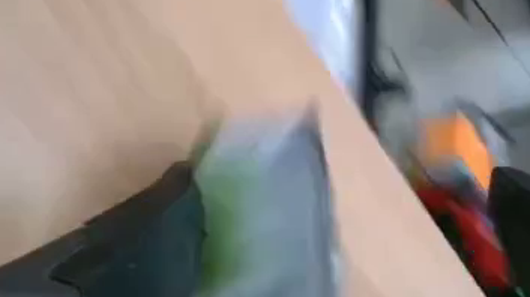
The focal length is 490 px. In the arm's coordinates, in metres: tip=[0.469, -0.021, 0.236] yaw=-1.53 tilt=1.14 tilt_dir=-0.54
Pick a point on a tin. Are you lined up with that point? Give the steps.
Tin: at (261, 228)
Going straight down, the gripper lands at: (293, 201)
Offset right in the image ≈ -0.005 m
Offset up in the image ≈ -0.007 m
Image right, in the arm's axes = (cos(yaw), sin(yaw)) = (cos(-1.53), sin(-1.53)) = (0.041, -0.999)
Image up, in the arm's axes = (-sin(yaw), cos(yaw)) = (0.999, 0.041)
Move = offset right × image right + offset up × image up = -0.005 × (0.041, -0.999) + (-0.007) × (0.999, 0.041) = (-0.007, 0.005) m
Target = tip + move = (0.469, -0.021) + (-0.007, 0.005) = (0.462, -0.016) m
Length of the move = √((-0.007)² + 0.005²) = 0.009 m
Lined up (within 0.02 m)? 0.009 < 0.02, so yes
